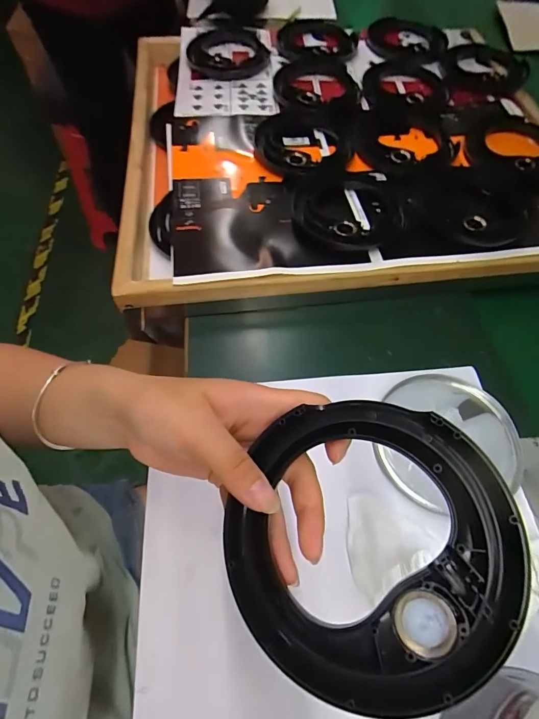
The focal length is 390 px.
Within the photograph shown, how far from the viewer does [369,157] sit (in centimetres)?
52.1

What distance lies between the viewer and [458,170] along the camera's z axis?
1.611 ft

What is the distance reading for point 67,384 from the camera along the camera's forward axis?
0.266 metres

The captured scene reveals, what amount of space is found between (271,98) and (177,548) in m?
0.631

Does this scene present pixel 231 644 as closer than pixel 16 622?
No

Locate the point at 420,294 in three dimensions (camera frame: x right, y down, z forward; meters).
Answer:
(0.174, -0.075, 0.450)

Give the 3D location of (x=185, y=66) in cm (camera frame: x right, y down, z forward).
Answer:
(-13.5, -47.1, 62.7)

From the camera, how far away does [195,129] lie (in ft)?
1.819

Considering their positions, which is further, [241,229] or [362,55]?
[362,55]

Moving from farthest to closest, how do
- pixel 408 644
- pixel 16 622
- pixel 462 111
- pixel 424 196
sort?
pixel 462 111 → pixel 424 196 → pixel 16 622 → pixel 408 644

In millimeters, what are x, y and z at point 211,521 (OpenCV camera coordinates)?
(-49, 135, 326)

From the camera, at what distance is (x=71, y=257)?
1.712m

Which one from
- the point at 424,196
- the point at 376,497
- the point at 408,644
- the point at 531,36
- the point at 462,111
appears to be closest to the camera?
the point at 408,644

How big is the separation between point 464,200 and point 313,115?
246mm

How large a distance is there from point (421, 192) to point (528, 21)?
0.651 metres

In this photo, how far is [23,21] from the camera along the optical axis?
1.177 m

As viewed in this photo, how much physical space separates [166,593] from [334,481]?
0.156m

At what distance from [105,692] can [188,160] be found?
0.588m

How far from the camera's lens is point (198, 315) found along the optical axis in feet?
1.438

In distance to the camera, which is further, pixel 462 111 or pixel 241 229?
pixel 462 111

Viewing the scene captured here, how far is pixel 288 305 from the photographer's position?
1.447 feet

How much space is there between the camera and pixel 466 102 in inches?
23.10

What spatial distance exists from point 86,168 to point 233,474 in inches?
74.29
